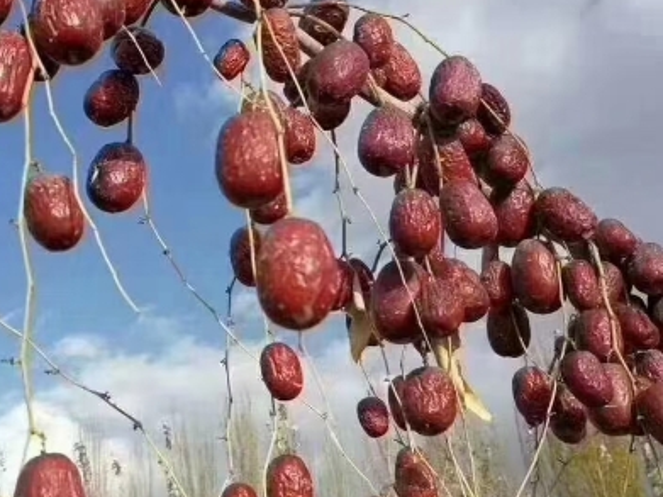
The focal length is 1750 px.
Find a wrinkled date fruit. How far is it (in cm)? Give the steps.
Location: (297, 273)
Endpoints: (294, 217), (300, 329)
Size in pixels = √((300 - 294)² + (329 - 217)²) = 112 px
True size ≈ 4.1 cm
Distance = focal length × true size / size in pixels = 1750 × 4.1 / 112 = 64.1 cm
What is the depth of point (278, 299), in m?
0.64
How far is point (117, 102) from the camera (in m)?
0.90
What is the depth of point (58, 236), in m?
0.75
